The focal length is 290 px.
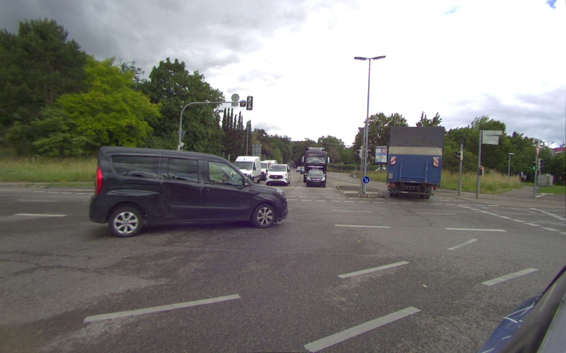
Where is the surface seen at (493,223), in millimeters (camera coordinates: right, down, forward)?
(6413, 1445, 8741)

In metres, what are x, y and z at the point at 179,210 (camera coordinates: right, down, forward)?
(-2.20, 0.79, 6.44)

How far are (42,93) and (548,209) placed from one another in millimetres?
43043

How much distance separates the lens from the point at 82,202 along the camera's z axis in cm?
574

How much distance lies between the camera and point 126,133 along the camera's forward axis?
1552 inches

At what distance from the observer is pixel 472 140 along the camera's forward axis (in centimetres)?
4774

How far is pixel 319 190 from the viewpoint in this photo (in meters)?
20.5

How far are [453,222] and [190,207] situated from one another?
7.55 m

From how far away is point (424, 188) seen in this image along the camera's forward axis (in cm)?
1521

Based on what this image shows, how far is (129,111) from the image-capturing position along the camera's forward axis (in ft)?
125

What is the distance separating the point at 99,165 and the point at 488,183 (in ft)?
106

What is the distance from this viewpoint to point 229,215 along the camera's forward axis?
22.7ft

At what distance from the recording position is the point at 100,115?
32312 millimetres

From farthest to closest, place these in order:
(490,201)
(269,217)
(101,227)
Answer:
1. (490,201)
2. (269,217)
3. (101,227)

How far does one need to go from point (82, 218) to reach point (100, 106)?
3222 cm

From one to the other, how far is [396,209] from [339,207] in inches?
85.2

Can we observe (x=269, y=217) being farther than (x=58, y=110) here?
No

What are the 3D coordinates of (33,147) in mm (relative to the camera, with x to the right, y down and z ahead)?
(-25842, -2603, 30767)

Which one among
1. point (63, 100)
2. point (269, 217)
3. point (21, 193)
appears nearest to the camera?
point (269, 217)

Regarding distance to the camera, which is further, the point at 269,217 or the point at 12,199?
the point at 12,199

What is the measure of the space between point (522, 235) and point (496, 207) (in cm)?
675

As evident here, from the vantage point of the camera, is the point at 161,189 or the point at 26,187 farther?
the point at 26,187

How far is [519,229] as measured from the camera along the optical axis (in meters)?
7.75
